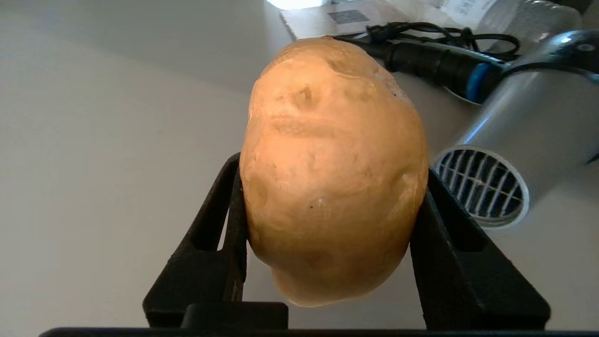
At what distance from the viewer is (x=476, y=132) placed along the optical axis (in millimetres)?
147

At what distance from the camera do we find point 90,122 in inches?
7.47

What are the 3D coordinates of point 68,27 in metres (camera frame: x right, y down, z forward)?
(-0.224, -0.137, 0.286)

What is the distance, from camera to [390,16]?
321 mm

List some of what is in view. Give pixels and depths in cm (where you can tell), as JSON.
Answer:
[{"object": "potato", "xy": [332, 169]}, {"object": "hairdryer", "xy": [524, 136], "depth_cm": 13.2}]

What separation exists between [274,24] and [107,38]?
0.525 feet

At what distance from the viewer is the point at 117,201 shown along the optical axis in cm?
15.0

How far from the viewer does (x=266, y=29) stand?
0.314m

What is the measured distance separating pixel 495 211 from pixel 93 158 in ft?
0.683

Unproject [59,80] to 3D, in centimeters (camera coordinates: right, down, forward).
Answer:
(-17.9, -6.7, 22.0)

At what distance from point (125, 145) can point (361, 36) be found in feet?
0.757

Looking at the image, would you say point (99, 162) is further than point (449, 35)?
No

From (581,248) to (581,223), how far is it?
0.067 ft

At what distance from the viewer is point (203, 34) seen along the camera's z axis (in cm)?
29.7

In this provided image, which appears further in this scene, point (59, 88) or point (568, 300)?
point (59, 88)

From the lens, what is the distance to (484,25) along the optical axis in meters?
0.276

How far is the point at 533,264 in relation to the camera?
14.4 centimetres
